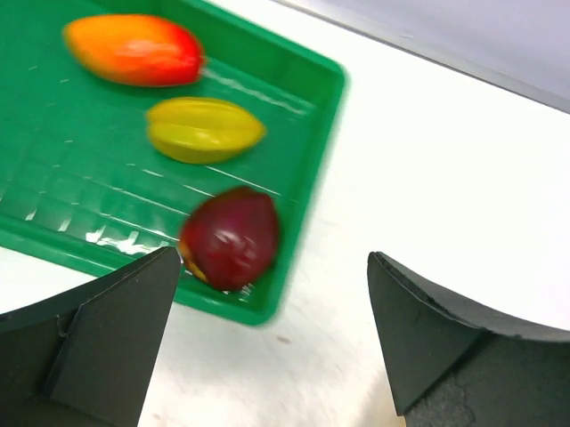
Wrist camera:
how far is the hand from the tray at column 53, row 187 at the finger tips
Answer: about 250 millimetres
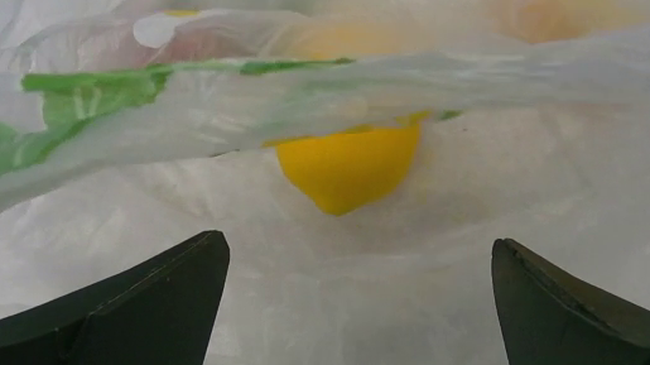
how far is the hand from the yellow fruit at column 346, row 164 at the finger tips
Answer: about 84 millimetres
